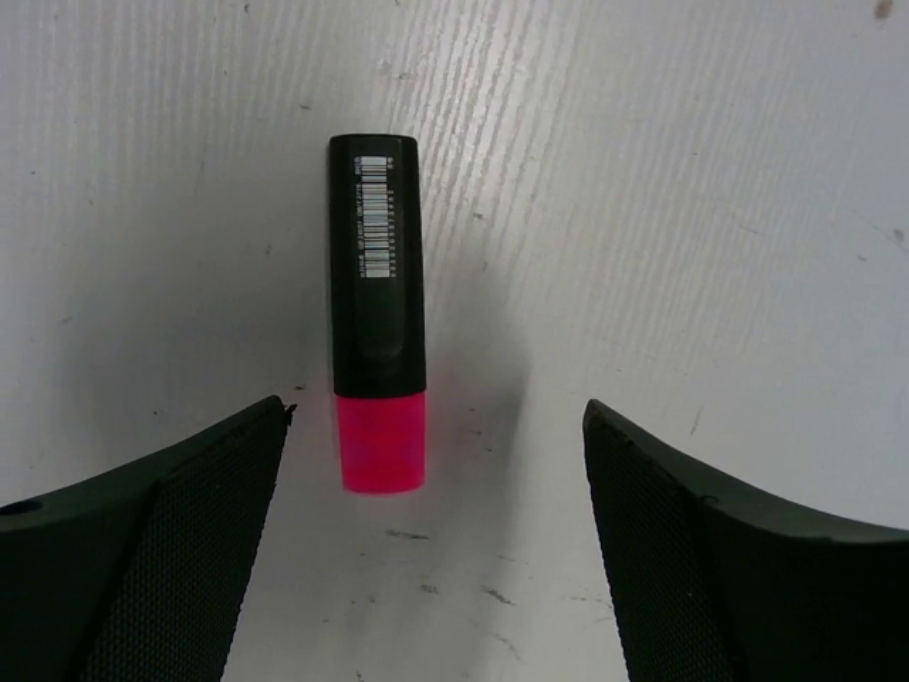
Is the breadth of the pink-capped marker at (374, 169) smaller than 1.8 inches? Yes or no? Yes.
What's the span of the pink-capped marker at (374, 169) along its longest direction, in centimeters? 10.4 centimeters.
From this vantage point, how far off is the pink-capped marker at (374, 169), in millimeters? 149 millimeters.
